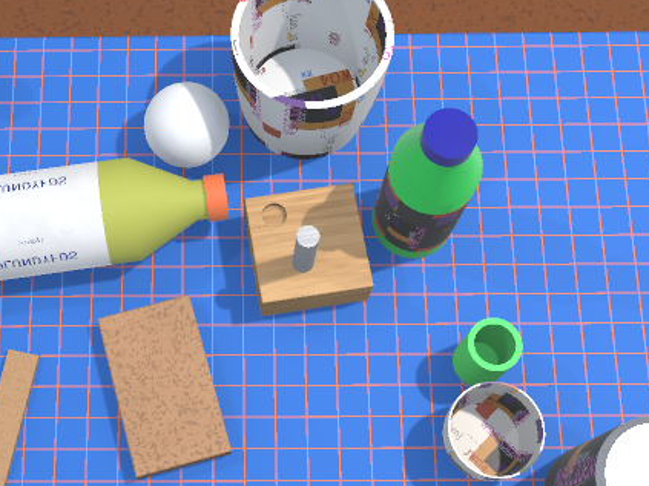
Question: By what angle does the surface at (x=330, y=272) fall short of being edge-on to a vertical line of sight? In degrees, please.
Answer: 90°

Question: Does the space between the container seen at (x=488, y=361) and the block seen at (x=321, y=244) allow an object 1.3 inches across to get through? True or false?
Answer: True

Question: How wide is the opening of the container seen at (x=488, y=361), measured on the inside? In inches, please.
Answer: 1.0 inches

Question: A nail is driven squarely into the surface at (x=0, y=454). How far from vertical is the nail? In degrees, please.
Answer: 0°

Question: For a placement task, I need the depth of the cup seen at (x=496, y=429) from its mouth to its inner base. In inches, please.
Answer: 1.7 inches

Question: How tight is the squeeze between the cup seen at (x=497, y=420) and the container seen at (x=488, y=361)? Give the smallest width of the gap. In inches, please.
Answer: 0.2 inches

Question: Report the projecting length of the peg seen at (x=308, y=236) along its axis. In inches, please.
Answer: 2.2 inches

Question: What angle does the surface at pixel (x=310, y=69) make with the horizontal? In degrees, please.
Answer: 0°

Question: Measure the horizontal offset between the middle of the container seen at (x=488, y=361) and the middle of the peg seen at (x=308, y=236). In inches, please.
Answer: 5.0 inches

